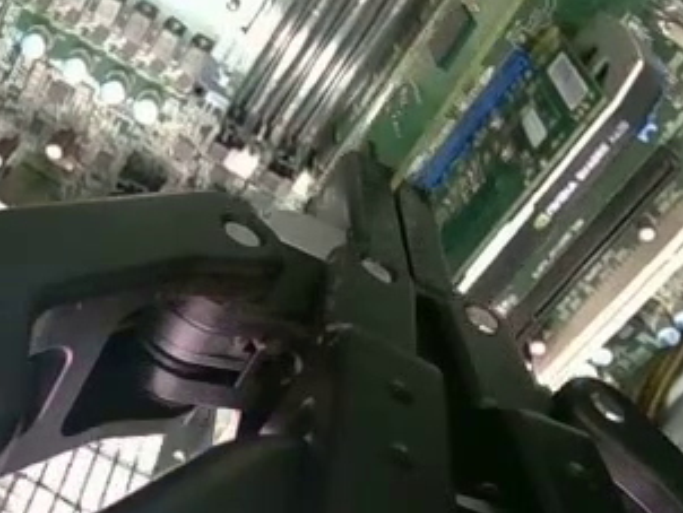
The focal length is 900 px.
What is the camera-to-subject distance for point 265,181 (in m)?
0.297

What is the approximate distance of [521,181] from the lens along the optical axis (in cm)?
24.2

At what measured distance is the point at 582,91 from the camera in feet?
0.774

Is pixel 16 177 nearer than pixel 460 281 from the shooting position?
No

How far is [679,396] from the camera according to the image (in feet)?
1.103

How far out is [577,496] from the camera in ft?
0.305

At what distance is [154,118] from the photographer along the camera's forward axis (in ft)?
0.981

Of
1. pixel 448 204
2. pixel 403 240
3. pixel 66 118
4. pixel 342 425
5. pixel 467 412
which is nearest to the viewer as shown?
pixel 342 425

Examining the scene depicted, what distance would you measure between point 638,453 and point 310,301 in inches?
1.90

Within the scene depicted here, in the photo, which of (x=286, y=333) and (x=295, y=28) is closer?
(x=286, y=333)

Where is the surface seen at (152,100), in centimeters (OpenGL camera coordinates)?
(-6.3, 5.2, -29.6)

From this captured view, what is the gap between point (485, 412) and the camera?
0.359 ft

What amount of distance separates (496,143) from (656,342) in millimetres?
123

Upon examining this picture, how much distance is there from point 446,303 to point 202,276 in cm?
4.3

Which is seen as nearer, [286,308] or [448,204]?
[286,308]

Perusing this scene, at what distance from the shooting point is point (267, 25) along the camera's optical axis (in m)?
0.288

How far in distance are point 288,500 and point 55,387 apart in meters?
0.031

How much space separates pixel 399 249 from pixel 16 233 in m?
0.067

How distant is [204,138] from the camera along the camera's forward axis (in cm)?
30.9

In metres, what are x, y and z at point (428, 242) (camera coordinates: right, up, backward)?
(0.015, 0.002, -0.153)

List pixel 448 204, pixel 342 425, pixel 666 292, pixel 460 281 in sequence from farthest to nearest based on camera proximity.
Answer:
pixel 666 292 > pixel 448 204 > pixel 460 281 > pixel 342 425

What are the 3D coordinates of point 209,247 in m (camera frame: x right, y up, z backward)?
(-0.017, 0.001, -0.115)

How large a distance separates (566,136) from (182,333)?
14.4 centimetres
